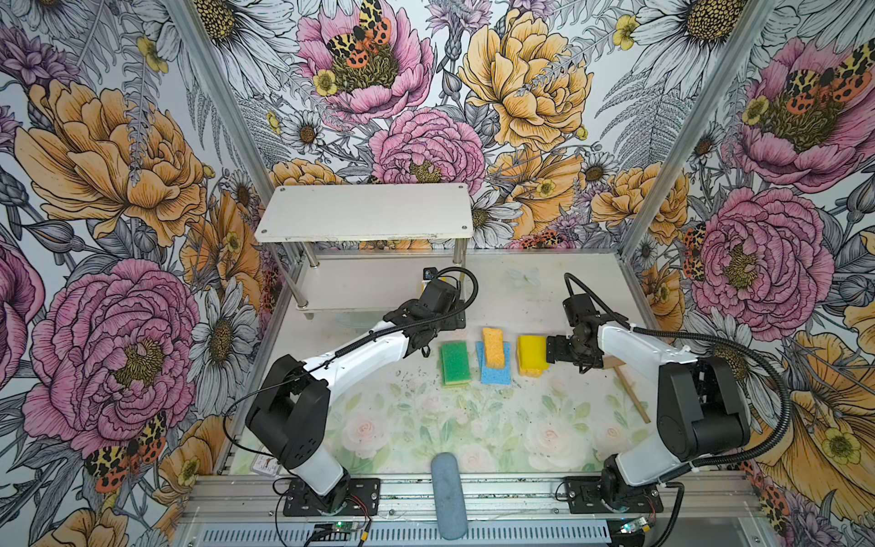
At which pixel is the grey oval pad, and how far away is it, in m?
(445, 473), 0.757 m
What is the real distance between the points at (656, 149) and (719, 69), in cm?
21.9
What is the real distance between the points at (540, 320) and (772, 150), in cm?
65.3
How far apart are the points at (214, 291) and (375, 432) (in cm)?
52.4
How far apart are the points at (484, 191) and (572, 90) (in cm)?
36.1
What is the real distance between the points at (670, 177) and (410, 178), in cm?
78.7
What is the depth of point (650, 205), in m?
1.121
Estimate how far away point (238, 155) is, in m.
0.951
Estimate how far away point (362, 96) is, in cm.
88.7
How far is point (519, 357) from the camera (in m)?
0.939
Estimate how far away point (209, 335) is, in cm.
83.0
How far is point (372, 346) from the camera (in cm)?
55.4
